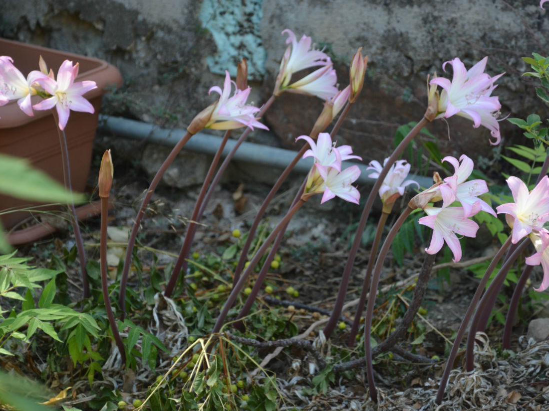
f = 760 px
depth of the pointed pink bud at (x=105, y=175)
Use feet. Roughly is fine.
3 ft
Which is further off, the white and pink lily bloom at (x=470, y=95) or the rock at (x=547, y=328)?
the rock
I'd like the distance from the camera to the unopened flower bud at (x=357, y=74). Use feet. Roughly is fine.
4 ft
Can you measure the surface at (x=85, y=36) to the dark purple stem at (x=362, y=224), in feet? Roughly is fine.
4 ft
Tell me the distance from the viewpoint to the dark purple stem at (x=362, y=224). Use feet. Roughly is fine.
4 ft
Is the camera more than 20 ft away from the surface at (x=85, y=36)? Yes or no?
no
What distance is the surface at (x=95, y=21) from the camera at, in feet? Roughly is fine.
6 ft
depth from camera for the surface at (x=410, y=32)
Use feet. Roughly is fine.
6 ft
